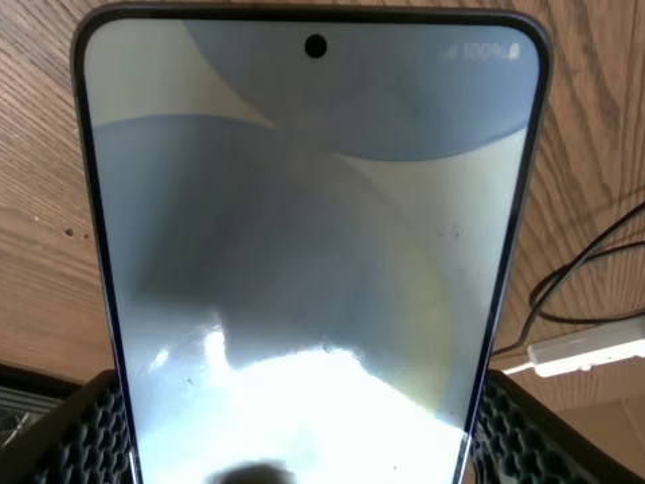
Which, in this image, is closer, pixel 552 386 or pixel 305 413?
pixel 305 413

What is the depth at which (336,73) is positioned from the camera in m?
0.064

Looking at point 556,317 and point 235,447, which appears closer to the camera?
point 235,447

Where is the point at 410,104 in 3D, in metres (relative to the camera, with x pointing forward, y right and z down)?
(0.066, 0.013, -0.021)

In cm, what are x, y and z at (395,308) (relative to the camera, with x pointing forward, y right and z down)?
(8.1, 1.3, 1.2)

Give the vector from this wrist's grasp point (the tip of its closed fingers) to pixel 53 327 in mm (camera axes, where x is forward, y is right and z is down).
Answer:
(229, -202, 33)

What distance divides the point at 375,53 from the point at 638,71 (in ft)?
0.653

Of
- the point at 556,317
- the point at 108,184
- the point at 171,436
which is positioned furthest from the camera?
the point at 556,317

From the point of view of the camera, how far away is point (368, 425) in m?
0.092

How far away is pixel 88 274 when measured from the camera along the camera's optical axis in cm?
27.3

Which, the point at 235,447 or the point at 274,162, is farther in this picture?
the point at 235,447

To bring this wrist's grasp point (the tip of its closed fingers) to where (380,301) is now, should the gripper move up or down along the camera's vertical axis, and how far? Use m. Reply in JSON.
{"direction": "up", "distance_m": 0.023}

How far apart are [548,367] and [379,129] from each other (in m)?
0.508

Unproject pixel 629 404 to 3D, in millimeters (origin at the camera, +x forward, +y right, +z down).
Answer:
(789, 527, 279)

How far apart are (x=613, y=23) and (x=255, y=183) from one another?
0.185 meters

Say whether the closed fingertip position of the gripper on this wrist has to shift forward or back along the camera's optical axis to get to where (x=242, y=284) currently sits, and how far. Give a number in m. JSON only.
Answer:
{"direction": "back", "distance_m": 0.019}

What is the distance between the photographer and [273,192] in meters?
0.070

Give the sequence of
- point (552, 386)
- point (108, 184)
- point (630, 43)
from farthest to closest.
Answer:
point (552, 386) > point (630, 43) > point (108, 184)

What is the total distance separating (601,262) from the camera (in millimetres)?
353

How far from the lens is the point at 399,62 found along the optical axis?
6.4 cm

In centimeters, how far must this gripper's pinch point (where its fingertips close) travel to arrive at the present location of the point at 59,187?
17.8

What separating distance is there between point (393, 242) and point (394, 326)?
17mm

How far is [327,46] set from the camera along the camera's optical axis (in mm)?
62

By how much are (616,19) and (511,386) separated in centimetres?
16.7

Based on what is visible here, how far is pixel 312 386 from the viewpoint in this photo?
87 mm

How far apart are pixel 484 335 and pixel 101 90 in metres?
0.078

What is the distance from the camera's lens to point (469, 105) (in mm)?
67
